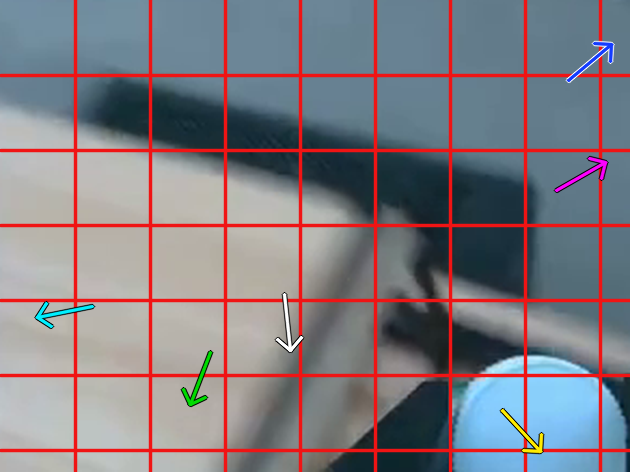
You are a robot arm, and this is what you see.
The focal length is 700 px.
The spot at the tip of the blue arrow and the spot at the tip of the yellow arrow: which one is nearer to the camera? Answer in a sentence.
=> For the spot at the tip of the blue arrow versus the spot at the tip of the yellow arrow, closer to the camera is the spot at the tip of the yellow arrow.
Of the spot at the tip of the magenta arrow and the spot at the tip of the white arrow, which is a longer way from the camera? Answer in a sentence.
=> Of the two, the spot at the tip of the magenta arrow and the spot at the tip of the white arrow, the farther is the spot at the tip of the magenta arrow.
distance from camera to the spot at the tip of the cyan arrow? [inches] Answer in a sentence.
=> The camera sees the spot at the tip of the cyan arrow at a depth of 11.2 inches.
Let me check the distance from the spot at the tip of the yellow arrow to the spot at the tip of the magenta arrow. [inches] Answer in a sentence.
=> A string stretched from the spot at the tip of the yellow arrow to the spot at the tip of the magenta arrow would measure 50.6 inches.
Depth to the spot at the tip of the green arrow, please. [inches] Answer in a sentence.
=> The picture puts the spot at the tip of the green arrow at a depth of 9.7 inches.
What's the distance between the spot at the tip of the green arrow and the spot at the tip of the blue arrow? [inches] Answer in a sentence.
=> The Euclidean distance from the spot at the tip of the green arrow to the spot at the tip of the blue arrow measures 55.4 inches.
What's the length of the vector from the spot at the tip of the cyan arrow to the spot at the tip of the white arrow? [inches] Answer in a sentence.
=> A string stretched from the spot at the tip of the cyan arrow to the spot at the tip of the white arrow would measure 4.0 inches.
